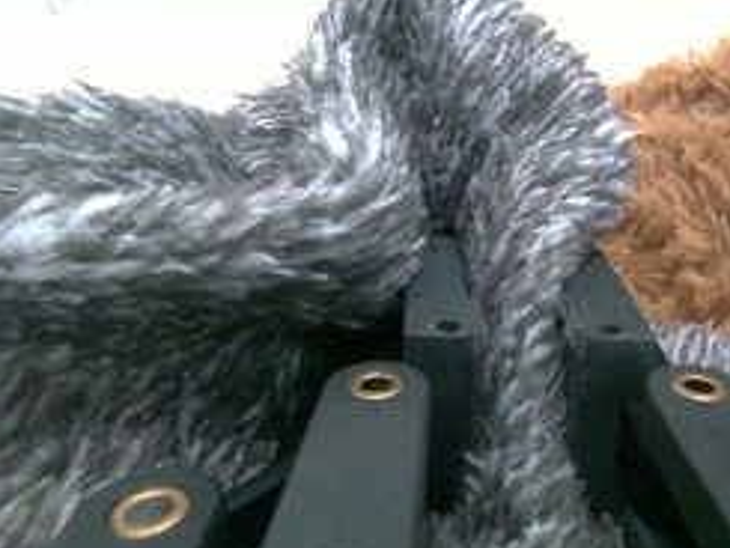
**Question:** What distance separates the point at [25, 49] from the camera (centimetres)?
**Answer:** 35.4 cm

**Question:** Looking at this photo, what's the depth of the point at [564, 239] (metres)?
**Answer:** 0.092 m

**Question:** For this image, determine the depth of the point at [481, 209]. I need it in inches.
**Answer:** 3.9 in

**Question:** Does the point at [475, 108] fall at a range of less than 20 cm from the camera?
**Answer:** yes

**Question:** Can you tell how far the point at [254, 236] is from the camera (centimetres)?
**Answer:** 8.4 cm

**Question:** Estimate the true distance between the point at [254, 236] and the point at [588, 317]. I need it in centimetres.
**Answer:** 4.4 cm

